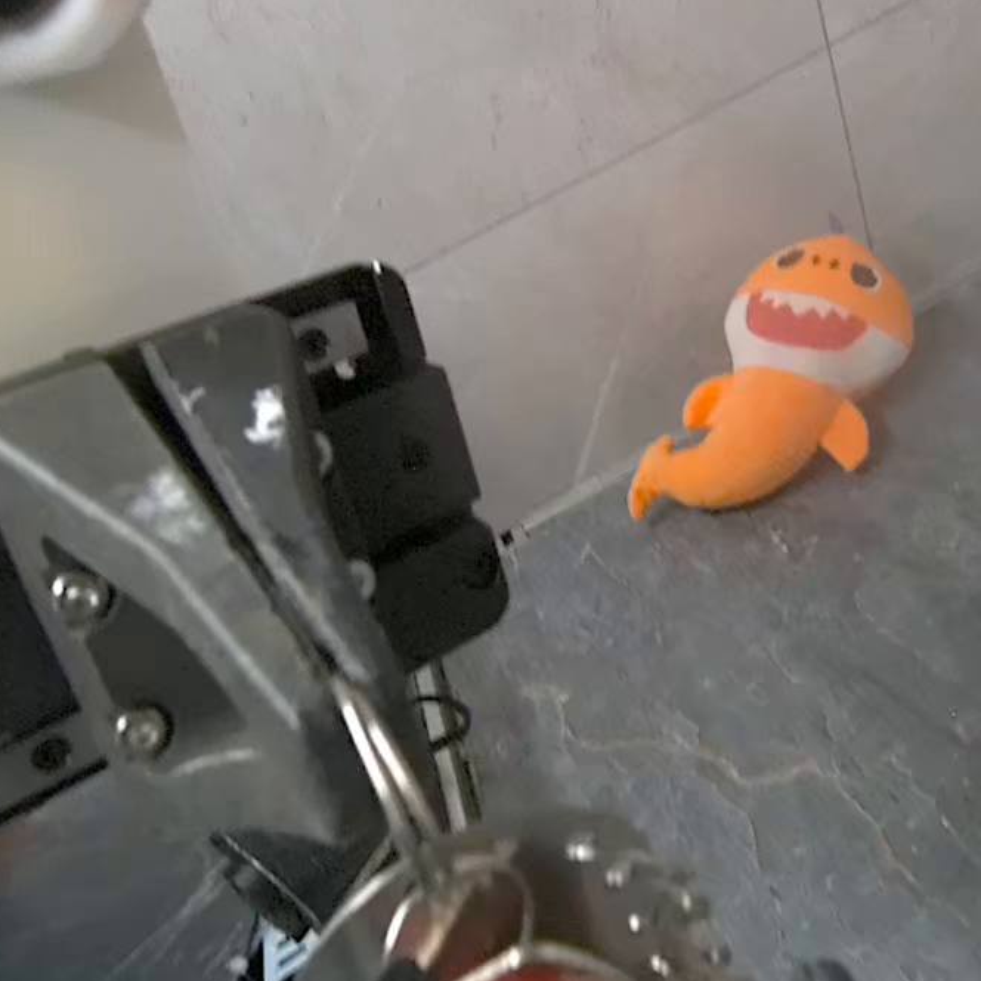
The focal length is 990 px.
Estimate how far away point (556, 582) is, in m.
0.682
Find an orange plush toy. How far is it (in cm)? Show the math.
Location: (817, 327)
Opposite edges: (727, 507), (870, 254)
Span in the image = √((870 − 727)² + (507 − 254)²) = 291 px
Real span ≈ 18.6 cm
Depth = focal length × real span / span in the image = 990 × 18.6 / 291 = 63.3 cm
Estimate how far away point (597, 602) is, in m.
0.654
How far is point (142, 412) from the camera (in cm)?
14.3
